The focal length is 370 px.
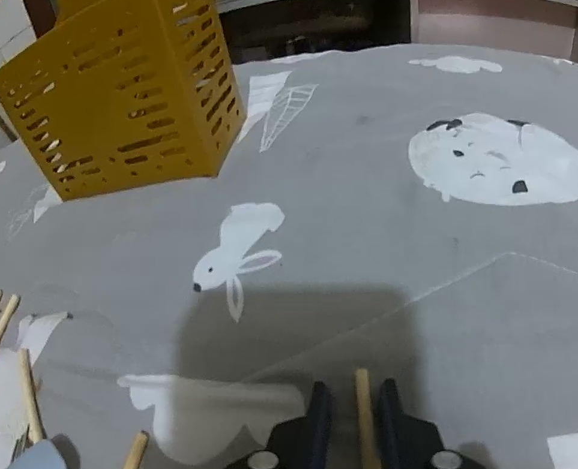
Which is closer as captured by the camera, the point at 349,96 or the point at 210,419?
the point at 210,419

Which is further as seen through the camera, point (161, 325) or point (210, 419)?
point (161, 325)

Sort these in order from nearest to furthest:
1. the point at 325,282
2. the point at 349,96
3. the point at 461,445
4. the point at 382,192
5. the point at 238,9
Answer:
the point at 461,445
the point at 325,282
the point at 382,192
the point at 349,96
the point at 238,9

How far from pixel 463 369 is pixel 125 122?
22.2 cm

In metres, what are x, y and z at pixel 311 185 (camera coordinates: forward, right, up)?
(0.197, 0.012, 0.026)

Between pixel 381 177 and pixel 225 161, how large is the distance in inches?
3.99

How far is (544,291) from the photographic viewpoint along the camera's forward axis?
0.124 metres

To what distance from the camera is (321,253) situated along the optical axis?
0.534 ft

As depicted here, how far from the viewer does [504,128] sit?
0.205 meters

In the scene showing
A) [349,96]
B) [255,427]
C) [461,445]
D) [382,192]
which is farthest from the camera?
[349,96]

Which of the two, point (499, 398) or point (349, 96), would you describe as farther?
point (349, 96)

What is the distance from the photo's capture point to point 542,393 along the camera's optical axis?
0.097 meters

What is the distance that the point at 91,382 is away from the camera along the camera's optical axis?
0.144 meters

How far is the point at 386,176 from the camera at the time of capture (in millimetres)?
189

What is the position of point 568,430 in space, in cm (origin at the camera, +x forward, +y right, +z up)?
(8.5, 9.3, -6.4)

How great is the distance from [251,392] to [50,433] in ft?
0.354

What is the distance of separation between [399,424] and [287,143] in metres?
0.186

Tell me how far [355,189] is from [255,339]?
92 mm

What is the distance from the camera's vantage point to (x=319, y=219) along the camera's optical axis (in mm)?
178

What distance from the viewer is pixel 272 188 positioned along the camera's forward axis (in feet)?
0.665

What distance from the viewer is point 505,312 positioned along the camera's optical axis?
4.84 inches

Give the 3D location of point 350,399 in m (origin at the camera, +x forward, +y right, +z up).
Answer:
(0.116, 0.020, -0.056)

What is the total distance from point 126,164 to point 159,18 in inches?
4.12
